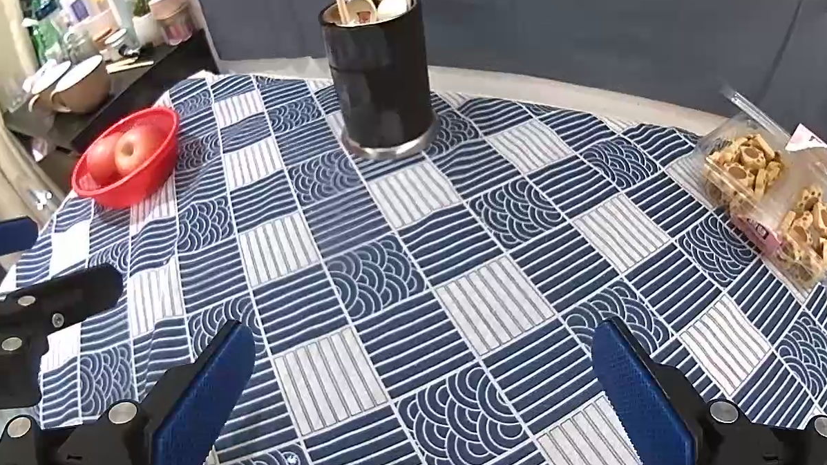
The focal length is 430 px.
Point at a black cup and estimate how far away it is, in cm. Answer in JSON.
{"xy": [378, 61], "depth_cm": 39.0}
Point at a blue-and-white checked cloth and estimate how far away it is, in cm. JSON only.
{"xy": [424, 439], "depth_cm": 26.4}
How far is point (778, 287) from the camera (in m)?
0.297
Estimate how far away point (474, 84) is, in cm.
56.1
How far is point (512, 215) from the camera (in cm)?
39.7
